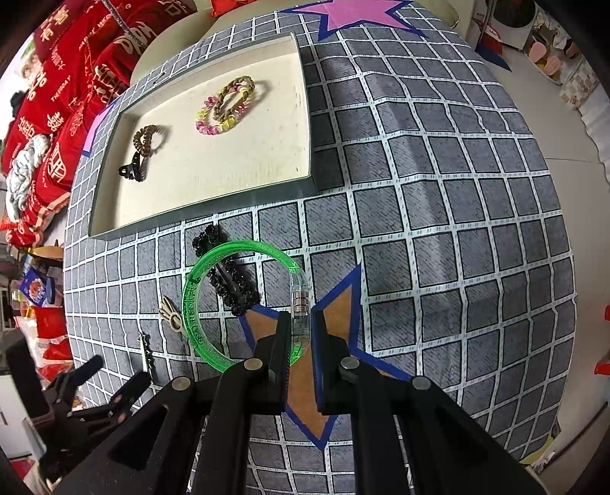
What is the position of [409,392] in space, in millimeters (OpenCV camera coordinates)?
(35, 42, 59)

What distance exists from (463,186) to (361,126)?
10.2cm

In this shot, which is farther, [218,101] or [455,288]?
[218,101]

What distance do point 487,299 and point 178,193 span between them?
0.300m

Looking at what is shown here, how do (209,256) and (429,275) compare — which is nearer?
(209,256)

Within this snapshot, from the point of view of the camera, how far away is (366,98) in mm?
178

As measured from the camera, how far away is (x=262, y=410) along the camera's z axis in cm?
6.1

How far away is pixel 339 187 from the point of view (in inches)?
6.96

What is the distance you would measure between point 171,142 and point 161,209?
8.7 centimetres

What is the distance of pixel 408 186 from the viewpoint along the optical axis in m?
0.164

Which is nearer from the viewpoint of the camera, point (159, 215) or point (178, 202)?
point (159, 215)

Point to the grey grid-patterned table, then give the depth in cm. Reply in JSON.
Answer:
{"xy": [457, 229], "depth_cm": 15.1}

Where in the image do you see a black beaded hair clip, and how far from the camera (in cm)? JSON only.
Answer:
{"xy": [224, 274], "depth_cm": 18.8}

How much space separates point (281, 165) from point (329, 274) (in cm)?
10.0

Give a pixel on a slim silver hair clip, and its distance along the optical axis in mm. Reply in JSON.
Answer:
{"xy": [146, 352], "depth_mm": 210}

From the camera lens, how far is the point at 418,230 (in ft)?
0.525

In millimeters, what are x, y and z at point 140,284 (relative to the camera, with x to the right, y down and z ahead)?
(-179, 27, 220)

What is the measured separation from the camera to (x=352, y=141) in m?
0.177

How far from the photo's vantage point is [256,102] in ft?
0.661

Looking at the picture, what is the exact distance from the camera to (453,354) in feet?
0.468

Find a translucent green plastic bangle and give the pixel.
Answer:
(244, 301)

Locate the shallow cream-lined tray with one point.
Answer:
[305,167]
